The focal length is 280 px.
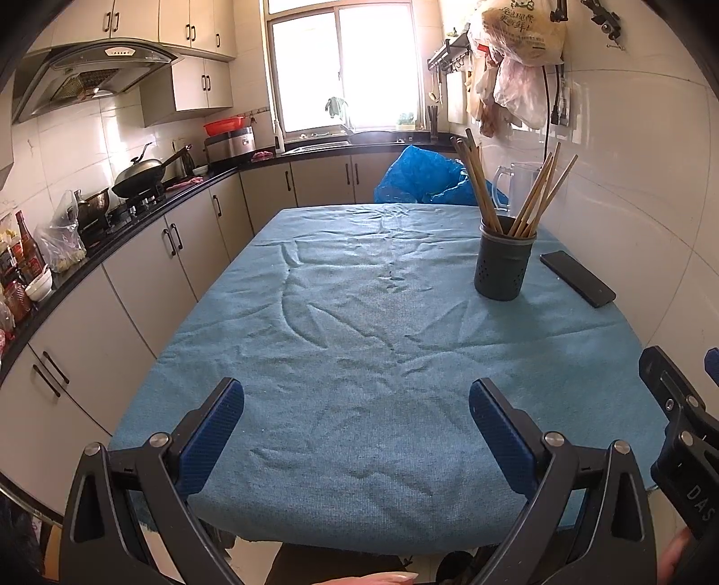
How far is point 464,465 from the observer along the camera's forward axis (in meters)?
0.19

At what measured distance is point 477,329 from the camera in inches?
12.41

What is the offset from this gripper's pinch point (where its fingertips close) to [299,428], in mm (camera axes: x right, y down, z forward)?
(-52, 80, 98)

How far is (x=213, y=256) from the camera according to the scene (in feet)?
4.37

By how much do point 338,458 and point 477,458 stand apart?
0.383ft

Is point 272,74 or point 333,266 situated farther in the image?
point 272,74

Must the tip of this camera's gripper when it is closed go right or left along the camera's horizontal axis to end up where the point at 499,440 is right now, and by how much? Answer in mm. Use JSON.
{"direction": "right", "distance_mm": 51}

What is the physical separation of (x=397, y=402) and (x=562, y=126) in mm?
827

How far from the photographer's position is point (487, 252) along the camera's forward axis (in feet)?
1.09

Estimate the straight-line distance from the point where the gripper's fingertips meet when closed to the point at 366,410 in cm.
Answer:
13.0

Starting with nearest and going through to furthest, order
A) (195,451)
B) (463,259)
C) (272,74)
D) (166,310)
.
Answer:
(195,451), (463,259), (166,310), (272,74)

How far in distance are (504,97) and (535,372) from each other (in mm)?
807

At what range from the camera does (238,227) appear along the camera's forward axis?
1.59 metres

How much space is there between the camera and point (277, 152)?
1.68 m

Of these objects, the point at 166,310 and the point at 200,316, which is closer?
the point at 200,316

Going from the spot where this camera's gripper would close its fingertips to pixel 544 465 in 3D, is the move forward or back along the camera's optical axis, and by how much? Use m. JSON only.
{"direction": "back", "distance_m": 0.076}

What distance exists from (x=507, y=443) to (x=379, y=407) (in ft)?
0.59

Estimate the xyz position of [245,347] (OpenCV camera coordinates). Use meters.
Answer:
(-0.137, 0.056, 0.316)

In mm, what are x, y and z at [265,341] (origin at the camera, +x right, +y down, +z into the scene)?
(-113, 49, 324)

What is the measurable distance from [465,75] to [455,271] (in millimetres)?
1455

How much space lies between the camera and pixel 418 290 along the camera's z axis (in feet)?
1.27

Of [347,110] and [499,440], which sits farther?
[347,110]

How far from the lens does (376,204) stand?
696 mm

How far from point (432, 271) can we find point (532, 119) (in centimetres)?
64.9

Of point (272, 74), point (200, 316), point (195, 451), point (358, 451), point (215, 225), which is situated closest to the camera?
point (195, 451)

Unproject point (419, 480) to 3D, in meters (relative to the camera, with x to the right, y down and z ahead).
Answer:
(0.049, 0.142, 0.181)

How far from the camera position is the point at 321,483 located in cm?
18.4
